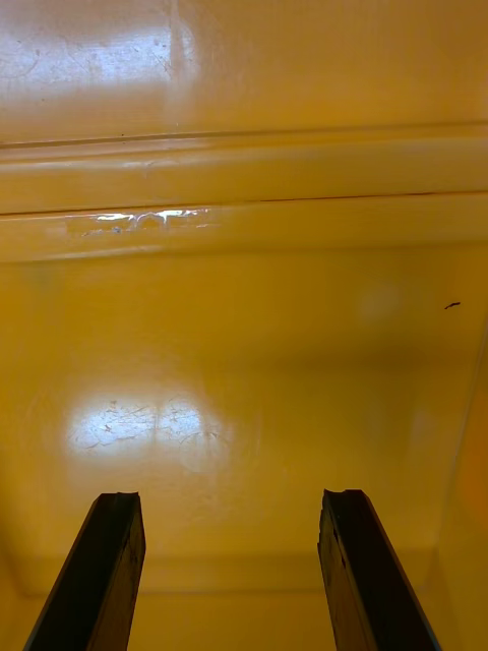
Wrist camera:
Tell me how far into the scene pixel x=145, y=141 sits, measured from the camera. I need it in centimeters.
It's roughly 17.0 centimeters from the lens.
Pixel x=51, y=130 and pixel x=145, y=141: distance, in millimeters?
Around 41 millimeters, point to point.
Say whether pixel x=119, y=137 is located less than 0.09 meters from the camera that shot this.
Nope
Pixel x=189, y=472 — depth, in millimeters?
It's 244 millimeters away.
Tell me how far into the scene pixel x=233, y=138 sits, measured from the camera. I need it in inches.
Somewhere near 6.6 inches.
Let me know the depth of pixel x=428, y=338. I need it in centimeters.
Estimated at 20.5 centimeters.
